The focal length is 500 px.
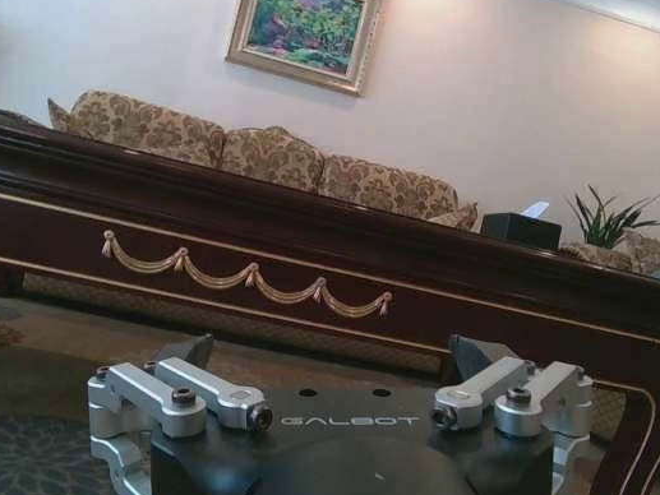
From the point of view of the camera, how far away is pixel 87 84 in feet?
8.41

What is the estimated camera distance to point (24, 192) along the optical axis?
685mm

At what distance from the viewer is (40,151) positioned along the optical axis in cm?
66.4

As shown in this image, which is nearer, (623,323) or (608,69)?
(623,323)

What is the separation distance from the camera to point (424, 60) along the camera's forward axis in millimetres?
2918

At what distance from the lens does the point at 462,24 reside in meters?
2.96

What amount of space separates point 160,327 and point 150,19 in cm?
177.0

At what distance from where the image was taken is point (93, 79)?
8.433 feet

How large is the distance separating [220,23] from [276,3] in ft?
1.11

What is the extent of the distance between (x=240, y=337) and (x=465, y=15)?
7.647 feet

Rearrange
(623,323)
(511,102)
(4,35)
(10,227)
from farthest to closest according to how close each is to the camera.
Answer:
(511,102), (4,35), (623,323), (10,227)

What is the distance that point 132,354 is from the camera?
1432 millimetres

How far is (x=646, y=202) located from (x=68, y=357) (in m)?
3.35

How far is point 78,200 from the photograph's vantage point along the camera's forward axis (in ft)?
2.29

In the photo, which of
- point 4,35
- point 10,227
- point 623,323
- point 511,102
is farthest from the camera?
point 511,102

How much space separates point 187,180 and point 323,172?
189.5cm

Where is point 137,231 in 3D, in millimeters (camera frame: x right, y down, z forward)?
(-283, -23, 717)

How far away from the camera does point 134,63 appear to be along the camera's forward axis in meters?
2.61

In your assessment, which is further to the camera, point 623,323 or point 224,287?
point 623,323

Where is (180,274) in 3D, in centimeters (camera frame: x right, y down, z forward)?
(-22.2, 4.1, 73.3)

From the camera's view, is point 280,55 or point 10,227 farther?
point 280,55

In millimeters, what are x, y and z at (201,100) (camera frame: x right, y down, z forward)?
(-711, -811, 2684)

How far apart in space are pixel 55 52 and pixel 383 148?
6.085ft
